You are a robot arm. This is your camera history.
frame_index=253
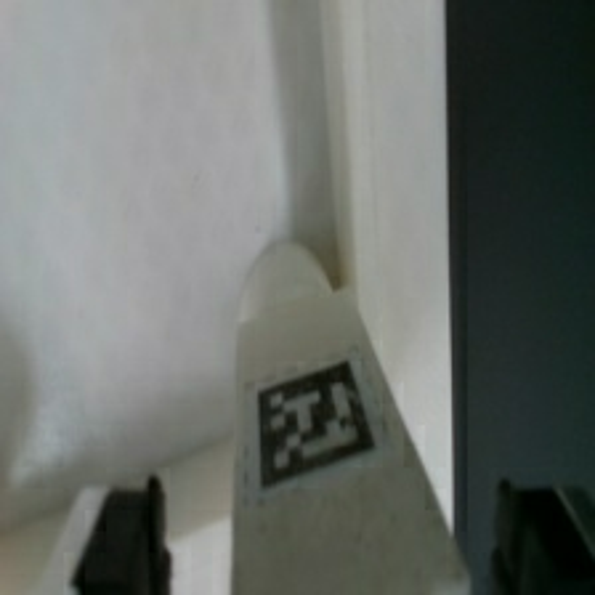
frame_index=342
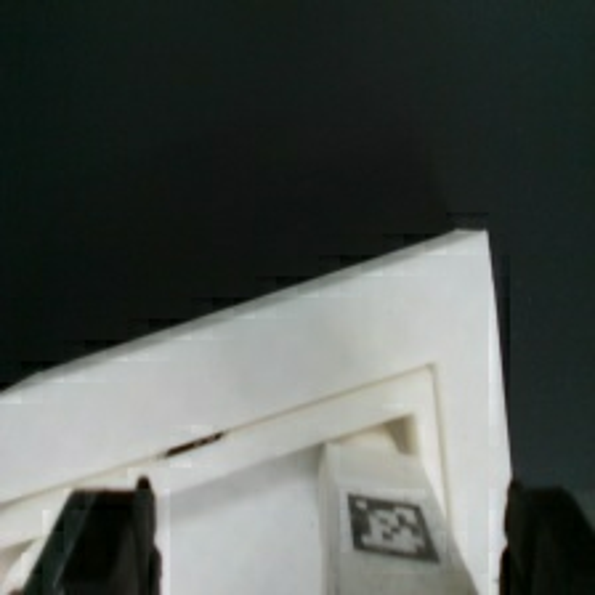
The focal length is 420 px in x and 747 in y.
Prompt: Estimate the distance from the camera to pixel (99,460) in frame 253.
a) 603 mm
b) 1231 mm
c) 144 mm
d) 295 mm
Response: c) 144 mm

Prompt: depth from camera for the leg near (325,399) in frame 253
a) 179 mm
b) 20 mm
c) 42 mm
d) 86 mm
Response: d) 86 mm

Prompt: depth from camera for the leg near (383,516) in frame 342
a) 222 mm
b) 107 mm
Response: b) 107 mm

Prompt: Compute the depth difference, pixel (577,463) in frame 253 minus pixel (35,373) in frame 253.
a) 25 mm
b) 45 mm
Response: b) 45 mm

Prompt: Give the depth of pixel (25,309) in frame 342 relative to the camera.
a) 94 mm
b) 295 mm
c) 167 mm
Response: c) 167 mm

